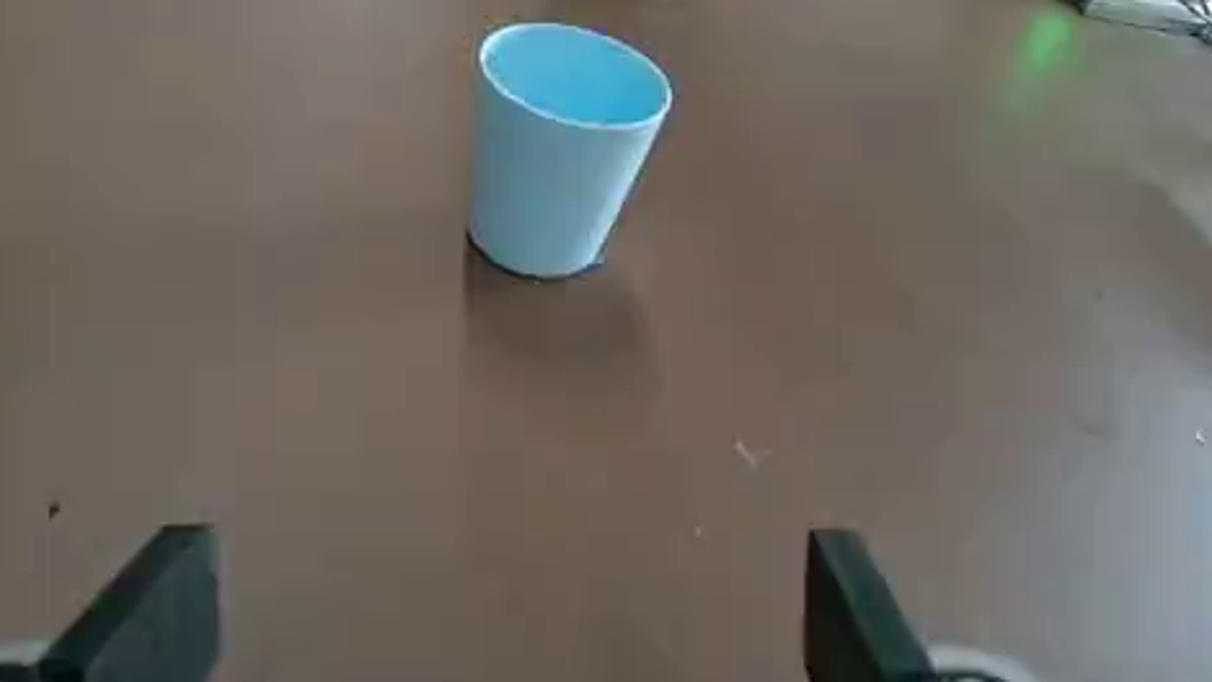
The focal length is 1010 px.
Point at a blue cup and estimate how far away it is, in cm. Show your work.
Pixel: (546, 202)
Edge pixels: (563, 276), (577, 28)
Size in the image = √((577 − 563)² + (276 − 28)²) = 248 px
True size ≈ 10.3 cm
Distance from the camera = focal length × true size ÷ size in the image = 1010 × 10.3 ÷ 248 = 41.9 cm
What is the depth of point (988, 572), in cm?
35.1
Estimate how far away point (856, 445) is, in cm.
38.6
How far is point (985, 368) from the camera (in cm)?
44.6
